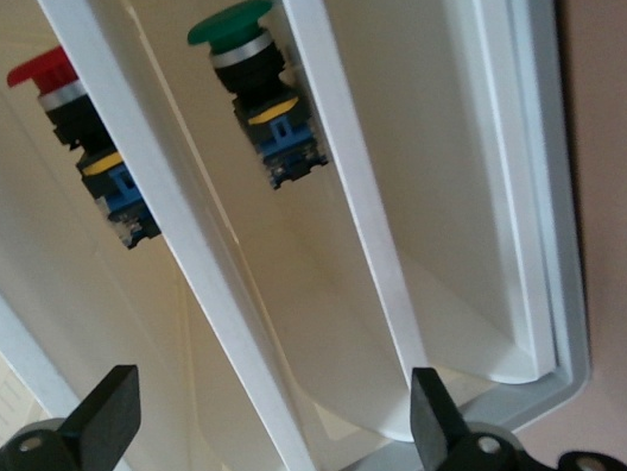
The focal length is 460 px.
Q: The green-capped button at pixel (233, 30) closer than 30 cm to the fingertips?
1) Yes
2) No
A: 1)
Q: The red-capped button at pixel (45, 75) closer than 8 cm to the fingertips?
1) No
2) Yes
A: 1)
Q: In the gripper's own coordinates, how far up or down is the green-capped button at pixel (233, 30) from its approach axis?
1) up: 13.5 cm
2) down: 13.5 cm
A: 1)
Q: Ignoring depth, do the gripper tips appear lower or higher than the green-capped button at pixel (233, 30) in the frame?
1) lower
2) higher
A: 1)
